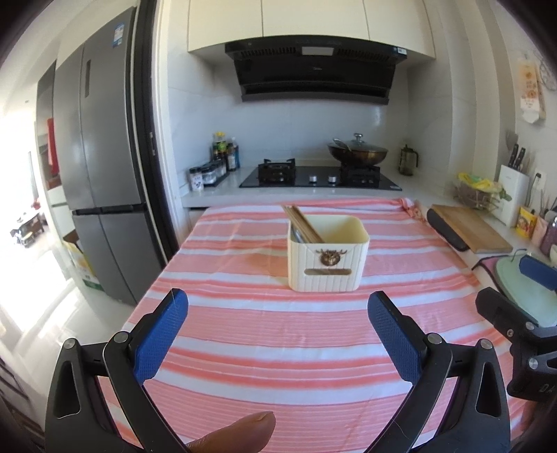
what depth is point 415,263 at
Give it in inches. 19.3in.
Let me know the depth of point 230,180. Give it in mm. Around 1067mm.
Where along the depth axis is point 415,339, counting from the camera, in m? It's roughly 0.064m from the lens.
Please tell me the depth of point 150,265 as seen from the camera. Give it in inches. I'd say 40.4in.
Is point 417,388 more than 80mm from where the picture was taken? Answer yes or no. No
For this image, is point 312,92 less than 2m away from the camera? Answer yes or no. Yes
